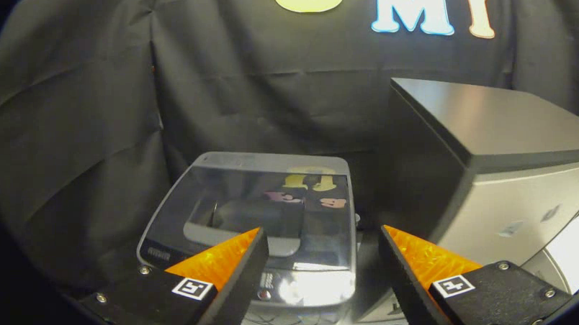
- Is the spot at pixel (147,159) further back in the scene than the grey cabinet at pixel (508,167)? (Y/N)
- Y
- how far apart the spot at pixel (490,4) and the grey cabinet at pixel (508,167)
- 118.2 centimetres
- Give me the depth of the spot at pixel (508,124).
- 18.5 centimetres
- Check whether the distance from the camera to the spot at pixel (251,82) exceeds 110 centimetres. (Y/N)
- N
